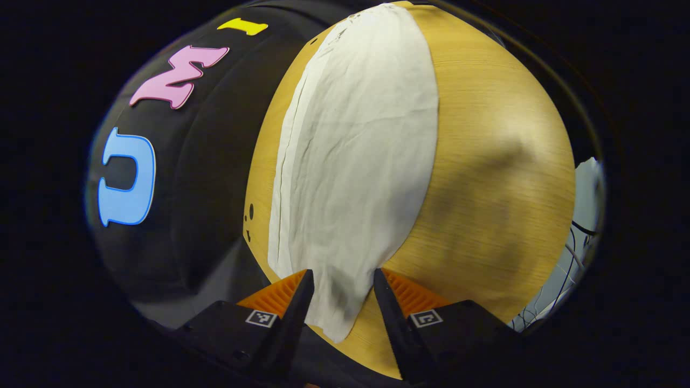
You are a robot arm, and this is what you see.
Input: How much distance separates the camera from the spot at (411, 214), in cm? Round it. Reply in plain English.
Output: The camera is separated from the spot at (411, 214) by 13 centimeters.
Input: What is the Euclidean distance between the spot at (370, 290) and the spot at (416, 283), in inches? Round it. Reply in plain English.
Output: The spot at (370, 290) and the spot at (416, 283) sit about 2 inches from each other.
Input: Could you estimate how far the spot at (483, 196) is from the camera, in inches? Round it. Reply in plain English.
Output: The distance between the lens and the spot at (483, 196) is 4 inches.
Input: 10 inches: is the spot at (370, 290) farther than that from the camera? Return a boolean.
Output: false
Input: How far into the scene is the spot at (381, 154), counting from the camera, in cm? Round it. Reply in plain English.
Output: Relative to the camera, the spot at (381, 154) sits at a depth of 15 centimeters.
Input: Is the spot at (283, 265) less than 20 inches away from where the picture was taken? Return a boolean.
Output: true
